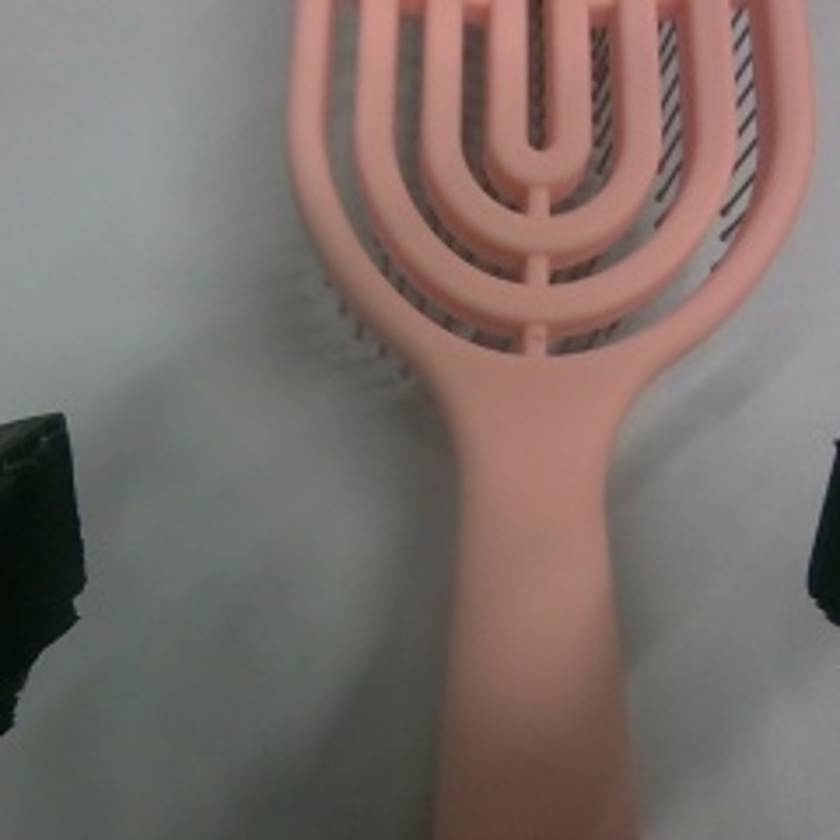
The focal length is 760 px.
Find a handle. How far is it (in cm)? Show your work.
Location: (537, 750)
Edge pixels: (453, 619), (614, 619)
Size in pixels = 614 − 453 = 161 px
Physical size ≈ 2.0 cm
Distance = focal length × physical size ÷ size in pixels = 760 × 2.0 ÷ 161 = 9.4 cm
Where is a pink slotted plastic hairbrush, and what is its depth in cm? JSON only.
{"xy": [582, 152], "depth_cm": 10.8}
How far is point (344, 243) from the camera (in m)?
0.105
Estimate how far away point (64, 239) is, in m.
0.142
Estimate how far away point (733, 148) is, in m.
0.105
